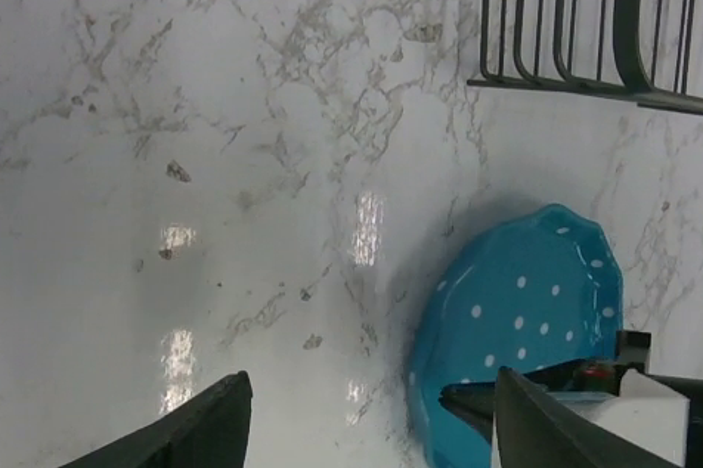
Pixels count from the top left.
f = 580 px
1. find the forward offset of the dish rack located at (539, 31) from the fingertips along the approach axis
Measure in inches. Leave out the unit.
10.5
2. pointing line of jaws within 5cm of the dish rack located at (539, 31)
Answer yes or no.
no
